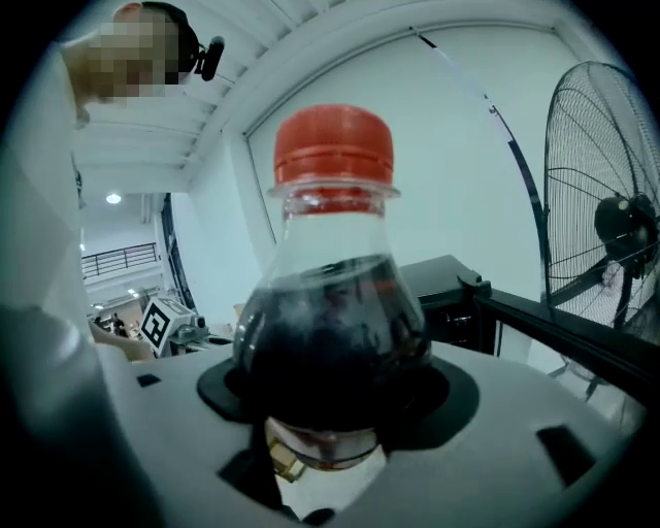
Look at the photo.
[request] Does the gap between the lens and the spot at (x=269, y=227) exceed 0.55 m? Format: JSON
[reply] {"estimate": true}
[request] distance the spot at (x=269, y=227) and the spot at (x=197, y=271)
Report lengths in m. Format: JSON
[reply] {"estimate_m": 1.55}
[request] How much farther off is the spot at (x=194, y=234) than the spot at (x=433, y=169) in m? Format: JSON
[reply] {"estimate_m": 1.01}
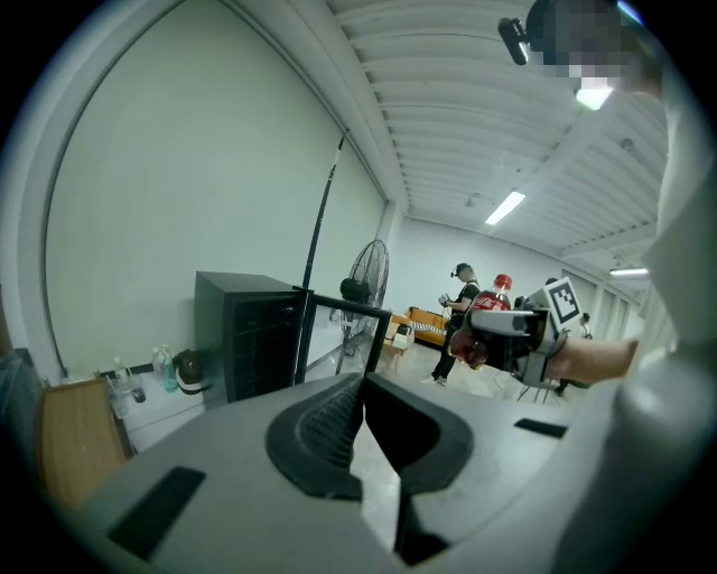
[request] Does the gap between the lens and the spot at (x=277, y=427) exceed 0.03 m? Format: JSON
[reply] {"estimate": true}
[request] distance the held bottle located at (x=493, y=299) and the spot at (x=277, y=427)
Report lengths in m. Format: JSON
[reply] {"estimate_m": 0.28}
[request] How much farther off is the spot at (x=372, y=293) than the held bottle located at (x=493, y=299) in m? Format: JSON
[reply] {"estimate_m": 1.06}
